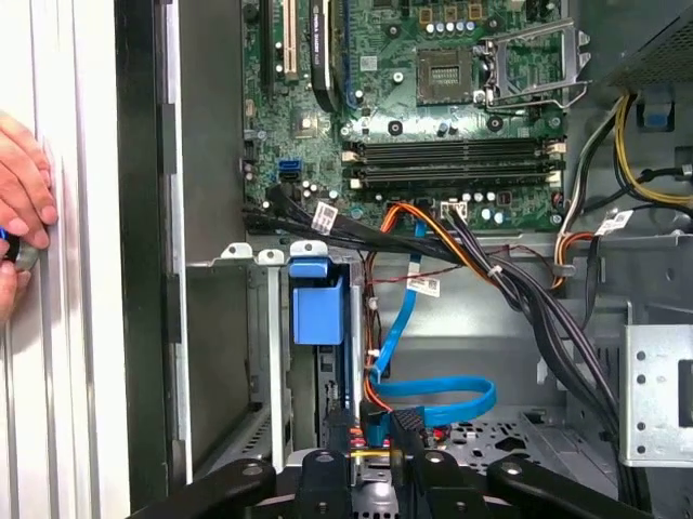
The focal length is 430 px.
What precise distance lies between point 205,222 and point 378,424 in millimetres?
153

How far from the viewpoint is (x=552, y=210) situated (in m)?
0.321

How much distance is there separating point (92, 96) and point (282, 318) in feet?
1.016

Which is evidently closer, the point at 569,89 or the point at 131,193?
the point at 131,193

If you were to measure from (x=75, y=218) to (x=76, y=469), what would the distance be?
228 mm

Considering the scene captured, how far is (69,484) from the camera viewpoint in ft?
1.267

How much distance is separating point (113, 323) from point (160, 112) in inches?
10.08

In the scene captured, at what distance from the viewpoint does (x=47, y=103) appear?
382mm

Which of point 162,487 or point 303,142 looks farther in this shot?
point 303,142

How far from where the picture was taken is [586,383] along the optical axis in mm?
217

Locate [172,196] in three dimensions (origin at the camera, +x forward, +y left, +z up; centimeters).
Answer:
(19.3, 7.7, 3.1)

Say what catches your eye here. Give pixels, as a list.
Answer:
- blue data cable (458,411)

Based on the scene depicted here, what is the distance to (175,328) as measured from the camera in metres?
0.194

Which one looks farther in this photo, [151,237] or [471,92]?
[471,92]

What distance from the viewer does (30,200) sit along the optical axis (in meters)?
0.365

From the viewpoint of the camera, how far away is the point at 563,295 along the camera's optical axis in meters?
0.297

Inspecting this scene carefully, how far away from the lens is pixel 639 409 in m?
0.180

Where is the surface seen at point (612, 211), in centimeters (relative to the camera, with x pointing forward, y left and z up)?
(32.5, -20.5, 4.0)
